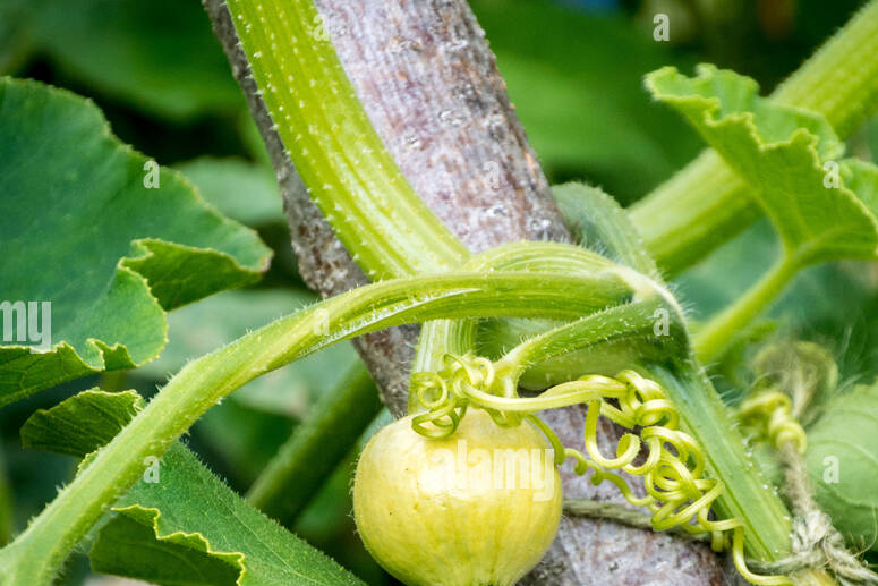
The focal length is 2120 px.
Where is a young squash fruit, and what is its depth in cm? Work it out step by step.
Position in the image: (459, 508)
Edges: (354, 494), (557, 520)
Apparent span = √((557 - 354)² + (520 - 494)²) = 205 px
Physical span ≈ 5.0 cm
Distance = focal length × physical span / apparent span = 2120 × 5.0 / 205 = 51.7 cm
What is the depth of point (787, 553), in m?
0.558
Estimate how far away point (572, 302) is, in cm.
54.1
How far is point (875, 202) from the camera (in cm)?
60.4
